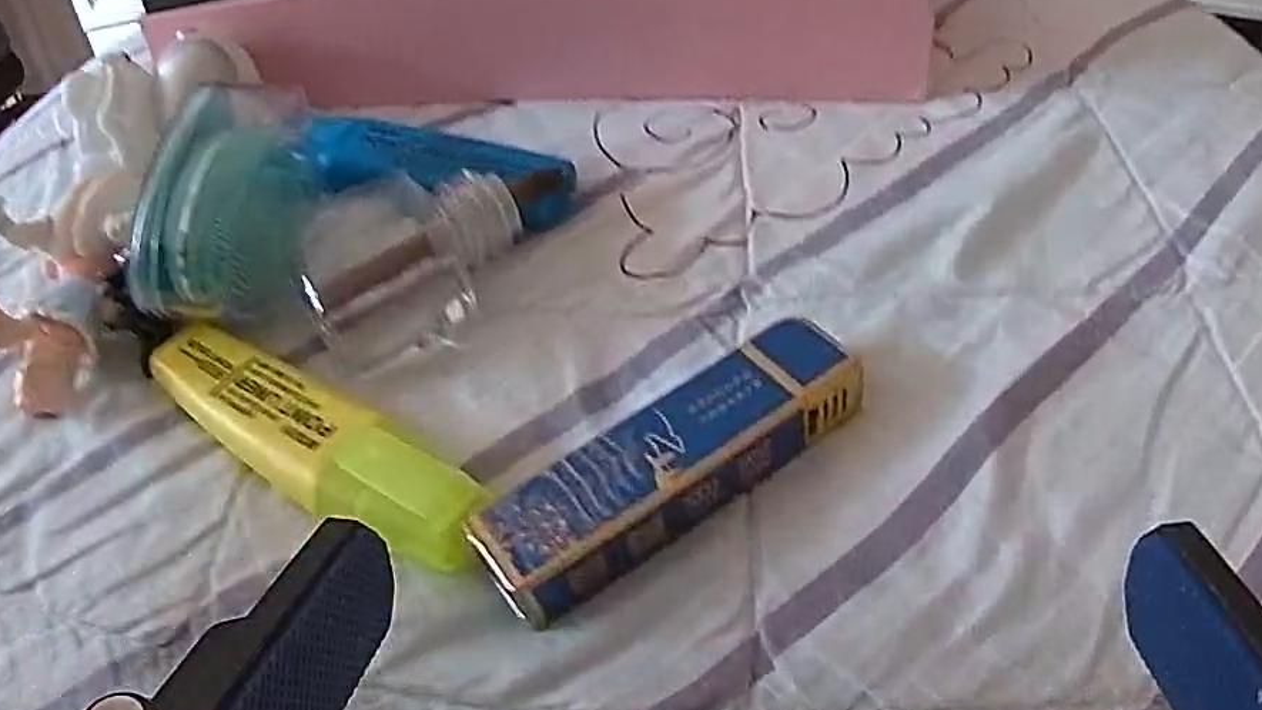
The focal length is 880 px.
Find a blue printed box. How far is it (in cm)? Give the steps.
Location: (638, 486)
Edge pixels: (637, 412), (706, 515)
Size in the image = √((706 − 637)² + (515 − 412)²) = 124 px
Real size ≈ 2.3 cm
Distance = focal length × real size ÷ size in the image = 880 × 2.3 ÷ 124 = 16.3 cm
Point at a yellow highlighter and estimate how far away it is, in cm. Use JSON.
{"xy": [321, 448], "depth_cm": 15.6}
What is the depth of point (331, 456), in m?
0.154
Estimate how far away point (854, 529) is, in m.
0.154
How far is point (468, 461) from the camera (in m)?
0.170
